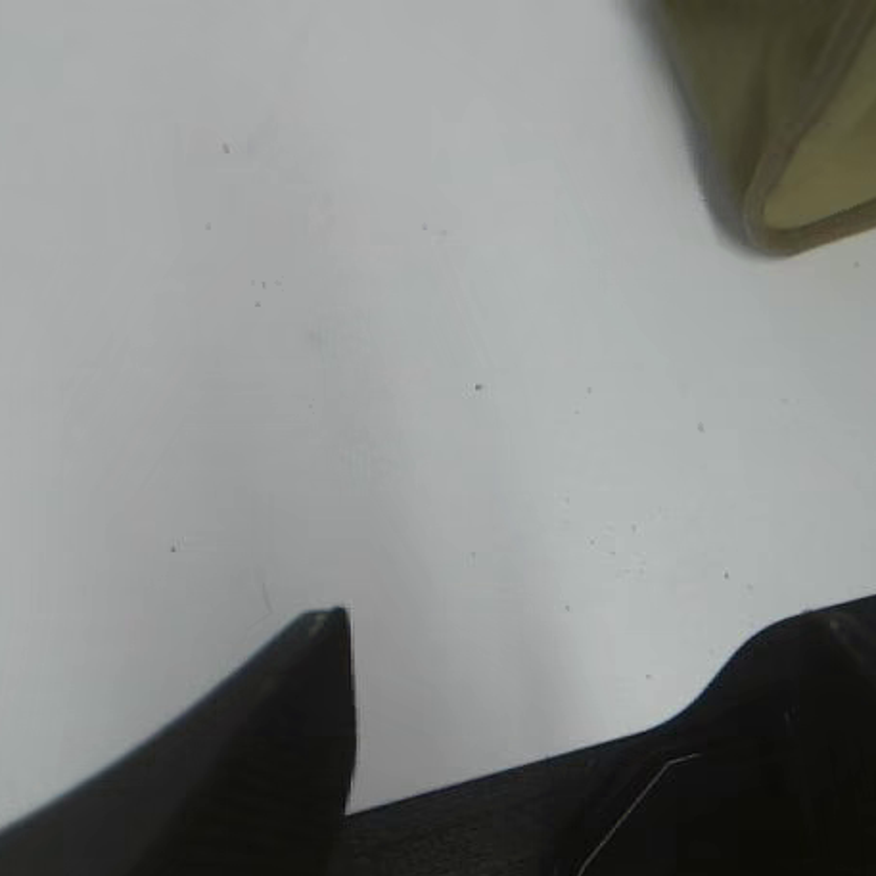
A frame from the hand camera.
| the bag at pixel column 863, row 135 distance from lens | 0.324 metres. |
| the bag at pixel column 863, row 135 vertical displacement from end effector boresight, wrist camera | Up by 0.050 metres. |
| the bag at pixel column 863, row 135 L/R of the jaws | Right. |
